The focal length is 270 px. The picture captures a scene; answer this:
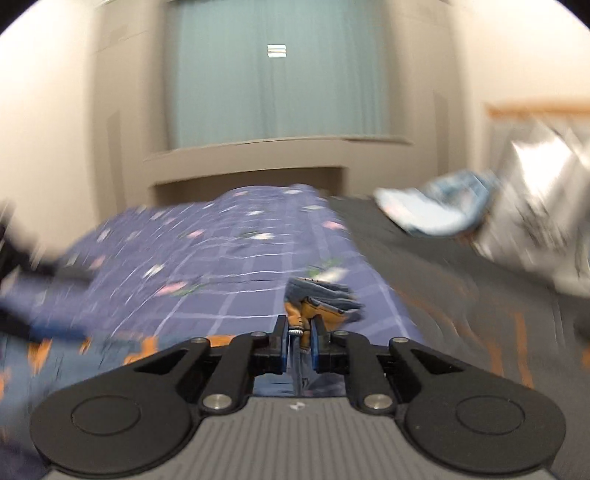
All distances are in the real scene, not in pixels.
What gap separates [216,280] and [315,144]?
1.498 m

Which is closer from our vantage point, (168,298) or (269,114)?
(168,298)

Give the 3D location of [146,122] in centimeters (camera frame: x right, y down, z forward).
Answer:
(-107.2, -94.1, 154.8)

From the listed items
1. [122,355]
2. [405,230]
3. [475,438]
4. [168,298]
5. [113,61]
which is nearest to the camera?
[475,438]

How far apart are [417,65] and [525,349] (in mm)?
2014

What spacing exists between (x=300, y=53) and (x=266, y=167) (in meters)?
1.123

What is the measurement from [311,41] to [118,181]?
6.243 ft

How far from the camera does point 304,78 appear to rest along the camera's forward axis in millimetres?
1903

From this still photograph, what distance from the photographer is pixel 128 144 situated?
5.171ft

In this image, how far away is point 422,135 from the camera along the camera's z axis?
166.9cm

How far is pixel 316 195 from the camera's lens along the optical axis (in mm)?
1013

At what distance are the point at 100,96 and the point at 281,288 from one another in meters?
2.210

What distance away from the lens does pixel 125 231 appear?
82.8 cm

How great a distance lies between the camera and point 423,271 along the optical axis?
1.646ft

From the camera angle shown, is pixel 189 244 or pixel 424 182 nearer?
pixel 189 244

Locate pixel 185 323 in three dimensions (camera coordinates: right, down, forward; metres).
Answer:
(-0.133, 0.080, 0.298)

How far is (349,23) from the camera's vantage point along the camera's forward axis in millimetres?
1715

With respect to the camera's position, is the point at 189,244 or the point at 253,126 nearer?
the point at 189,244

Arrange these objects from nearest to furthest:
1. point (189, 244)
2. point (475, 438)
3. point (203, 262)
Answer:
point (475, 438), point (203, 262), point (189, 244)

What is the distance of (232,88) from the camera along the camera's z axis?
1.909 metres

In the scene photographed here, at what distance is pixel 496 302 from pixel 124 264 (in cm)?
74.8

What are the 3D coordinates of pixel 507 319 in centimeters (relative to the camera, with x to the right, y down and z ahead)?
(31.3, 9.4, 31.3)

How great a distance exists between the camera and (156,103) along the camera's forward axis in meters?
1.642
